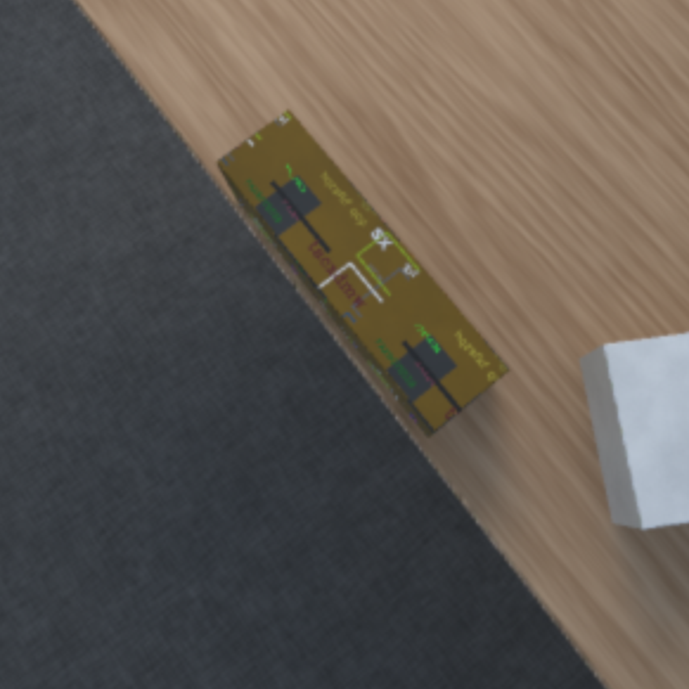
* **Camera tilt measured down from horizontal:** 80°
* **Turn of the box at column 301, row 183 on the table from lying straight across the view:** 52°
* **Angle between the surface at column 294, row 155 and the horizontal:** 0°
